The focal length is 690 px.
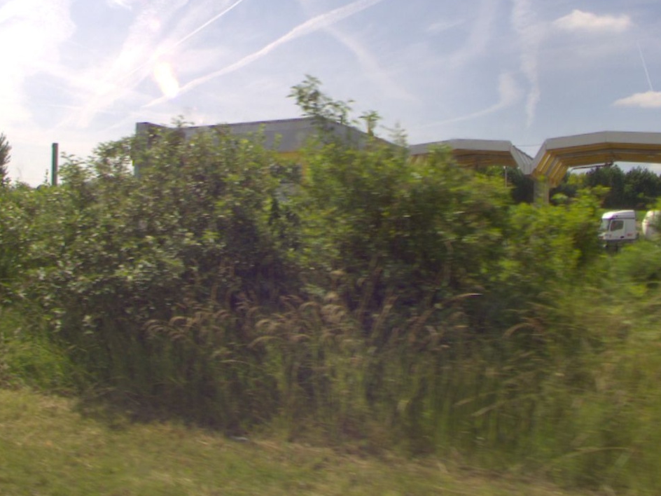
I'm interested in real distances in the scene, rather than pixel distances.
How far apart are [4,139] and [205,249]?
173ft

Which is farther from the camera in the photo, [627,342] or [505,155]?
[505,155]

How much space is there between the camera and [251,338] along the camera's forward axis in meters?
6.49

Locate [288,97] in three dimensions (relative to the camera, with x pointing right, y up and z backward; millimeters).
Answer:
(-387, 1306, -6139)

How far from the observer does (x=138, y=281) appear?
5908 mm

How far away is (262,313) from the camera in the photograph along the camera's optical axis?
6.49 meters

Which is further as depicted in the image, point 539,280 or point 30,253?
point 30,253

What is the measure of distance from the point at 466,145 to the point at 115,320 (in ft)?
66.5

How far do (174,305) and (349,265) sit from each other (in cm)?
169

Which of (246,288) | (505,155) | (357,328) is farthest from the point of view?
(505,155)

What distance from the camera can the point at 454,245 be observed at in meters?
5.78

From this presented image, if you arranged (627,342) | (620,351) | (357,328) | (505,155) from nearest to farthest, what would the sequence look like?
1. (620,351)
2. (627,342)
3. (357,328)
4. (505,155)

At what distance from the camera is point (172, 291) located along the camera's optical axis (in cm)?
569

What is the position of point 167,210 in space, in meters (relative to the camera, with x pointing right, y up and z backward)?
(-1.78, 0.39, -7.29)

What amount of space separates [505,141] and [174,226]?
65.9 feet

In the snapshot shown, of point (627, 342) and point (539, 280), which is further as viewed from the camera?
point (539, 280)

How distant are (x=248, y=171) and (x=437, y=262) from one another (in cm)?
215

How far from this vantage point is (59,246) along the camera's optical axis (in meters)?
6.18

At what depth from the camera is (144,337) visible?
6.43 metres

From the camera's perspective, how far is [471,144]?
25490 millimetres

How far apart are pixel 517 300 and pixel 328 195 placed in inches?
79.7

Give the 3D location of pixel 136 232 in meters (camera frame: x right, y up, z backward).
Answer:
(-1.99, 0.15, -6.87)

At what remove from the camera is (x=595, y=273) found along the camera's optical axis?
238 inches
